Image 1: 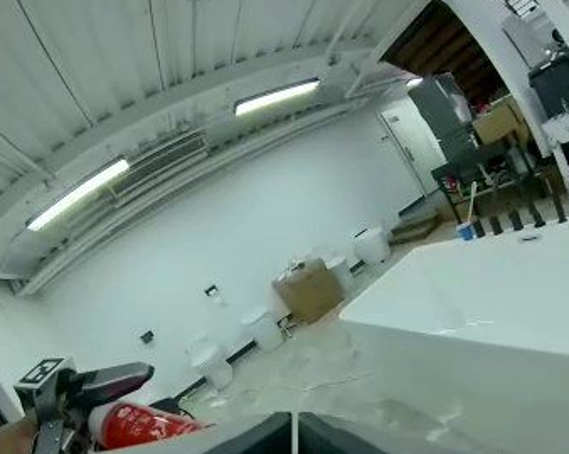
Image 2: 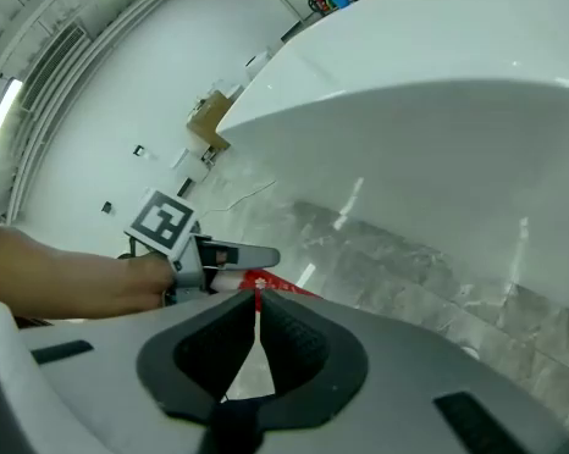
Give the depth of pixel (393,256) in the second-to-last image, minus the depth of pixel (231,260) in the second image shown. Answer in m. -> 3.37 metres
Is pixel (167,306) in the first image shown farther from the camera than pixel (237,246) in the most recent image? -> yes
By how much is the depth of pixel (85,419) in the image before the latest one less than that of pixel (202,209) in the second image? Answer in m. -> 1.77 metres
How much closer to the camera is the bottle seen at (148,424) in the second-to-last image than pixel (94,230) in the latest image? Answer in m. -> 2.07 metres
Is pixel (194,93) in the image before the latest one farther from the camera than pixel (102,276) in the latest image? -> yes
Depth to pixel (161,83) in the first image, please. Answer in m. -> 2.17 metres
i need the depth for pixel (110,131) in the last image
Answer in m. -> 1.85 metres
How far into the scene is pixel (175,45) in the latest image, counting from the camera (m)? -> 1.80 metres
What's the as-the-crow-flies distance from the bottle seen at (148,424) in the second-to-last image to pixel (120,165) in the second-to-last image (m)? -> 2.68 metres
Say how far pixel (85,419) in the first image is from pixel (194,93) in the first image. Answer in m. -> 2.67 metres
